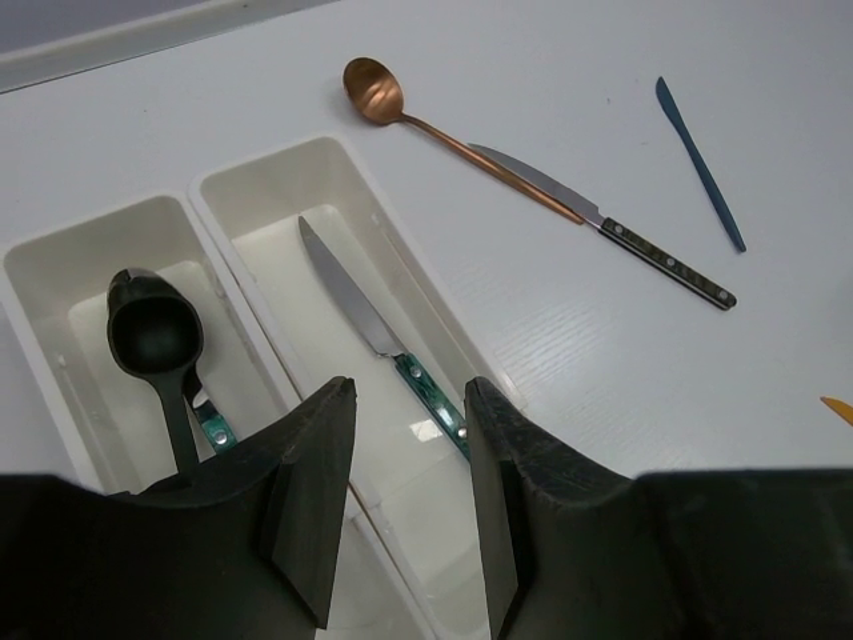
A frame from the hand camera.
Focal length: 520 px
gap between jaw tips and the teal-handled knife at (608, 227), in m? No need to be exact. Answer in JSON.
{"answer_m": 0.30}
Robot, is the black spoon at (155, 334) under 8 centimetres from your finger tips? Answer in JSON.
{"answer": false}
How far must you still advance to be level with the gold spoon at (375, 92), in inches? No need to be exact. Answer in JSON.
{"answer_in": 12}
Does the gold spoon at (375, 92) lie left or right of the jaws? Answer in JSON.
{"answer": "left"}
